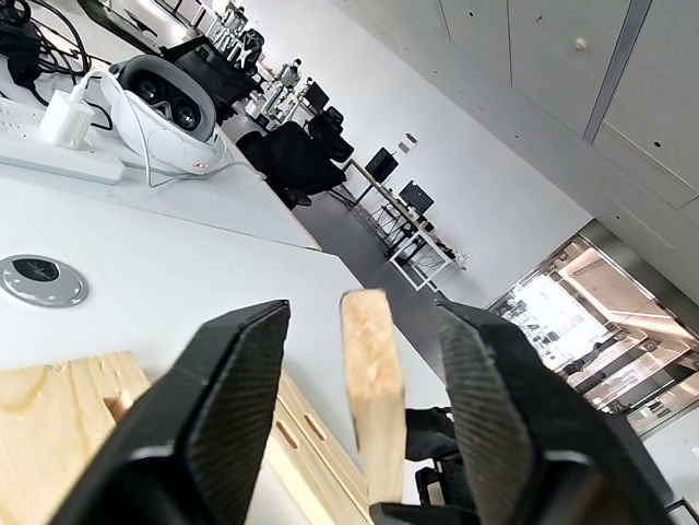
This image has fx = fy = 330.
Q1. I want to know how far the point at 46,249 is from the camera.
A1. The point at 46,249 has a depth from the camera of 28.3 centimetres.

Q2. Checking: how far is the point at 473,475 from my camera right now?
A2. The estimated depth of the point at 473,475 from the camera is 6.9 centimetres.

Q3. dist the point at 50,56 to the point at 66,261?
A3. The distance of the point at 50,56 from the point at 66,261 is about 47.5 centimetres.

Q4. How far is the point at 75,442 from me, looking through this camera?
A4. The range from the camera to the point at 75,442 is 18.1 centimetres.

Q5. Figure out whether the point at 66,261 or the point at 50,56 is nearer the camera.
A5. Measured from the camera, the closer of the point at 50,56 and the point at 66,261 is the point at 66,261.

